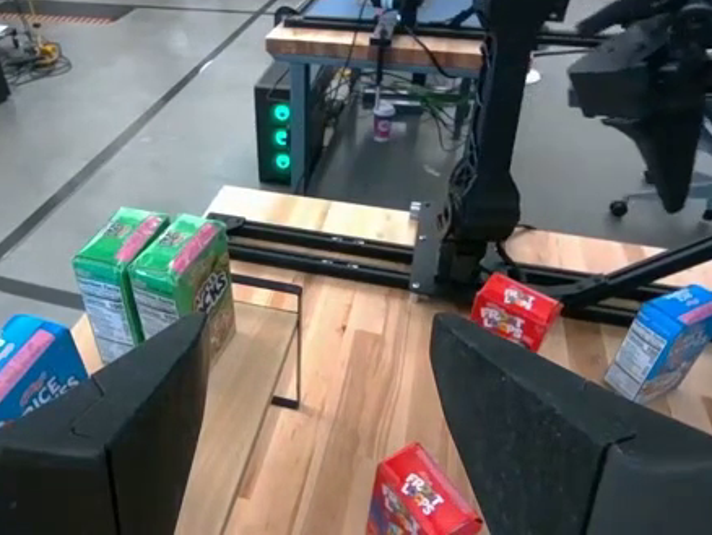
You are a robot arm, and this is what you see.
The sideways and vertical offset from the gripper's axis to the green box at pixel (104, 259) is 13.4cm to the left and 7.9cm down.
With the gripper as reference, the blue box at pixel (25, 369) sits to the left.
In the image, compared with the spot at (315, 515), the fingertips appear higher.
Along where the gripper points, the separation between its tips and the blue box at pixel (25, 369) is 15.7cm.
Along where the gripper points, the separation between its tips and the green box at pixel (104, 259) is 24.8cm.
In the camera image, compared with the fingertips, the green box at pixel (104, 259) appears higher.
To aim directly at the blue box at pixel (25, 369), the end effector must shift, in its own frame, down.
